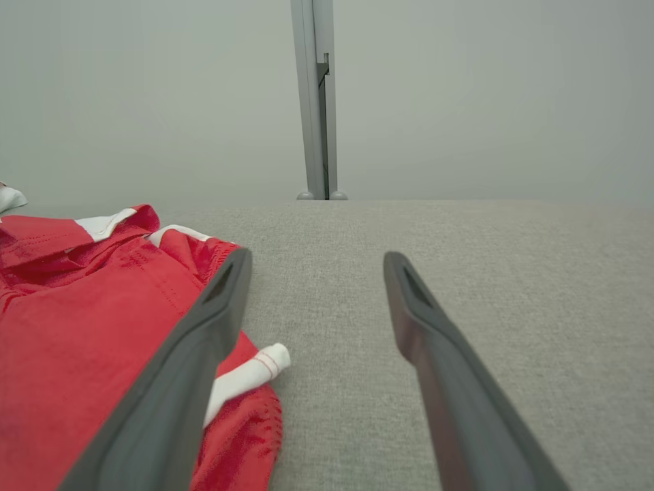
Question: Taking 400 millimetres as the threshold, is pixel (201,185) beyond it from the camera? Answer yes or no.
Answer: Yes

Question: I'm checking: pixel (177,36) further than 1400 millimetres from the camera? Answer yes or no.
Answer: No

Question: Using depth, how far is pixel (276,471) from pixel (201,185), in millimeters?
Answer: 664 millimetres

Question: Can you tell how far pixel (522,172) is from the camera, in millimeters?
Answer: 624 millimetres

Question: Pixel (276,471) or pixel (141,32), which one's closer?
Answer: Pixel (276,471)

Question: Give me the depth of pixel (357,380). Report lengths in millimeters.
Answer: 188 millimetres

